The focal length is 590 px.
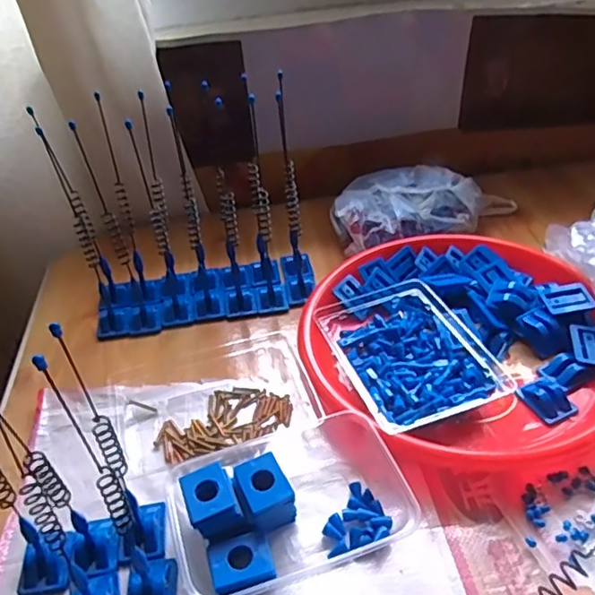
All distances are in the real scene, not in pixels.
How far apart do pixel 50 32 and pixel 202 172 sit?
0.236 meters

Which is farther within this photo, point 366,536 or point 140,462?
point 140,462

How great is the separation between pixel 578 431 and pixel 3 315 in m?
0.809

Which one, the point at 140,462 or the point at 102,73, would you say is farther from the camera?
the point at 102,73

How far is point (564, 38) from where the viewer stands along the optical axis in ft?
2.421

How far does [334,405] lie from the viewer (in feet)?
1.625

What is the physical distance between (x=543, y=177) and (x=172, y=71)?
517mm

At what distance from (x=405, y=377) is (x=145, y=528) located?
0.247 meters

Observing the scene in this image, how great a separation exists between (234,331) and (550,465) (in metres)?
0.327

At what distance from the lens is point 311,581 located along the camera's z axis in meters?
0.416

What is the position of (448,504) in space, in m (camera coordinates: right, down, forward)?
(0.116, 0.160, 0.454)

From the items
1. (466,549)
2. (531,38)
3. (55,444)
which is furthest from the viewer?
(531,38)

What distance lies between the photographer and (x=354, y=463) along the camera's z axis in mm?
480

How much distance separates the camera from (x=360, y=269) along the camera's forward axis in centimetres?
64.5

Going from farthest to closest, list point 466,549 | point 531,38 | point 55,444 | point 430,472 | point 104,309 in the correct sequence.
point 531,38
point 104,309
point 55,444
point 430,472
point 466,549

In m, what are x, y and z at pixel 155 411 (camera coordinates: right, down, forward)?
(-0.131, 0.105, 0.544)

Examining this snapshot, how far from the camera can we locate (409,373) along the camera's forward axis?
53.0 centimetres

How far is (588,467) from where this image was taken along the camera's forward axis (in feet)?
1.508

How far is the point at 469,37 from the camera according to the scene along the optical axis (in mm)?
747

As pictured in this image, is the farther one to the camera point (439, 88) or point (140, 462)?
point (439, 88)

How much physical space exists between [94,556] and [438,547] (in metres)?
0.249

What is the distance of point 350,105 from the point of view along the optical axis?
0.783 meters

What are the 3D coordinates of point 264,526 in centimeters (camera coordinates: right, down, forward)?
(-2.4, 16.6, 42.8)
